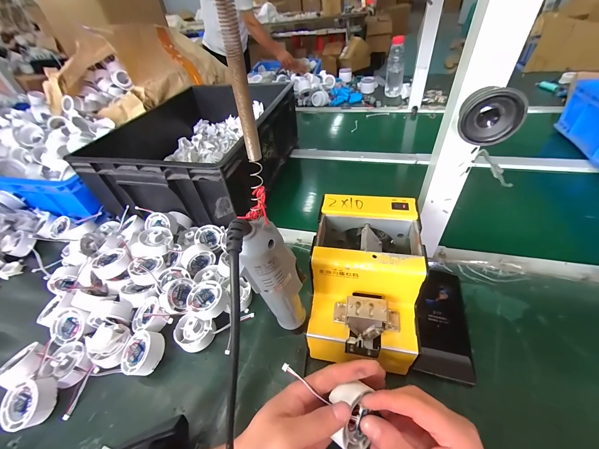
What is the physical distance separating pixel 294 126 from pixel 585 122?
2.388ft

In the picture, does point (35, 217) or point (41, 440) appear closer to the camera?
point (41, 440)

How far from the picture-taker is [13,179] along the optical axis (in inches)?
23.98

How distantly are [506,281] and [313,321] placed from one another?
32.2 cm

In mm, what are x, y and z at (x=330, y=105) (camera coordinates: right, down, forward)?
(127, -480, 1046)

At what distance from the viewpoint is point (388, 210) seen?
33.7 centimetres

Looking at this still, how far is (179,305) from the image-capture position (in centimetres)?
39.8

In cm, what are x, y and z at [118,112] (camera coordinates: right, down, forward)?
(-48.8, -30.3, 70.1)

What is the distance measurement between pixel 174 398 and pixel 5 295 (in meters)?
0.457

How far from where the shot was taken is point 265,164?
624 millimetres

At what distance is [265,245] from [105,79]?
0.972 meters

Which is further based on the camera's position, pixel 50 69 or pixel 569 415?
pixel 50 69

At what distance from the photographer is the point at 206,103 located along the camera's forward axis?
0.855m

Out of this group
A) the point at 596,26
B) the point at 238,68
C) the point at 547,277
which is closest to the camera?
the point at 238,68

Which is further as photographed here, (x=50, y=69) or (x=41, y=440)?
(x=50, y=69)

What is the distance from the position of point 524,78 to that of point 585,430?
1354mm

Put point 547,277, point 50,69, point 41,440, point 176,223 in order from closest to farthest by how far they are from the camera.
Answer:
point 41,440 → point 547,277 → point 176,223 → point 50,69

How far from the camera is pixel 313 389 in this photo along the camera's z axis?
0.773ft

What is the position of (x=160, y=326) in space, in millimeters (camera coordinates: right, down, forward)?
(-207, 152, 388)

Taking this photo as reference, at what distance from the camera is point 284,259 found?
8.12 inches

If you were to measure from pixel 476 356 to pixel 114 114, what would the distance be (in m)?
0.945

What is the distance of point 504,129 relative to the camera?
258 millimetres

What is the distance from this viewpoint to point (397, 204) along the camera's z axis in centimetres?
33.9
